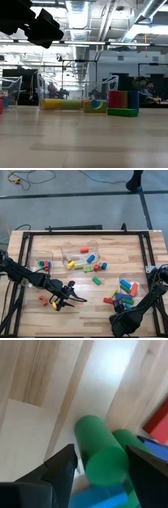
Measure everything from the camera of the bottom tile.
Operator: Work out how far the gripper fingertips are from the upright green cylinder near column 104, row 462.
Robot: approximately 19 mm
